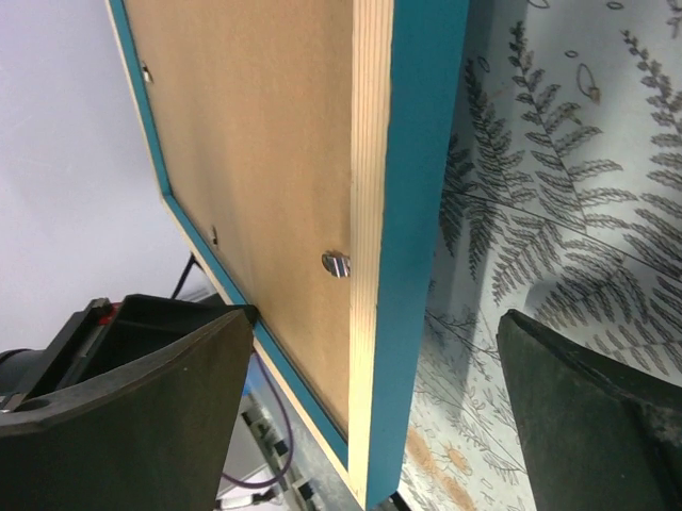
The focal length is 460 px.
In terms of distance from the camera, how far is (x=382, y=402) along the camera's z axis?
168 mm

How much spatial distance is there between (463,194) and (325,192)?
0.052 meters

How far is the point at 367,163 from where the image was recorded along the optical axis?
116 millimetres

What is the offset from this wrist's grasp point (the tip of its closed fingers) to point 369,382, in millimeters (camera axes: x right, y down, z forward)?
(-1, 24, 12)

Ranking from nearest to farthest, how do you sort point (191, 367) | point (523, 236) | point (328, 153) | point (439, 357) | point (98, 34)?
point (191, 367)
point (523, 236)
point (328, 153)
point (439, 357)
point (98, 34)

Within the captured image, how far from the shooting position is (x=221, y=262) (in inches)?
13.80

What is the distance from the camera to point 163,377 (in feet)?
0.301

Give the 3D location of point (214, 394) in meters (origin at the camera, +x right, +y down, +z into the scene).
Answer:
(-0.031, 0.035, 0.118)

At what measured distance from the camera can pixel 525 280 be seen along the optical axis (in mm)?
145

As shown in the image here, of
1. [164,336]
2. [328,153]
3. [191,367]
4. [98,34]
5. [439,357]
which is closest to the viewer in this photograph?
[191,367]

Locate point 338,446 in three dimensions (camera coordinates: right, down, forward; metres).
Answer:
(-0.001, 0.096, 0.230)

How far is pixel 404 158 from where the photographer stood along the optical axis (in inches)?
4.43

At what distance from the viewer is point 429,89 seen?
0.348 ft

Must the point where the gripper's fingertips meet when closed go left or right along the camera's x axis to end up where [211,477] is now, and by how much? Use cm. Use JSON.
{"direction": "left", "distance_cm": 4.3}

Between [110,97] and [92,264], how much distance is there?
305 millimetres

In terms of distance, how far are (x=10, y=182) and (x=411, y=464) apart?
699 mm

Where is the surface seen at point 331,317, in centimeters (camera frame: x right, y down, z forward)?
(-0.4, 2.8, 20.5)

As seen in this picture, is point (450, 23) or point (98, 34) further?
point (98, 34)

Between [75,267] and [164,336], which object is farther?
[75,267]

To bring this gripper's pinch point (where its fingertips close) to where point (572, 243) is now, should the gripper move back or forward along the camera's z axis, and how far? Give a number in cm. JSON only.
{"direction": "back", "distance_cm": 2.5}

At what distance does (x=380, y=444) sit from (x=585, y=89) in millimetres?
149

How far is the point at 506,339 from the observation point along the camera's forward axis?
0.136 m

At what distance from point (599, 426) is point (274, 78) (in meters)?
0.167

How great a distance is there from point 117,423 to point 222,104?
8.01 inches

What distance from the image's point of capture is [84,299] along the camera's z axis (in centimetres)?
87.8

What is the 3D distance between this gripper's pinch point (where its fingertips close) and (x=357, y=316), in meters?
0.005

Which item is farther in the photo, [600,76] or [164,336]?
[164,336]
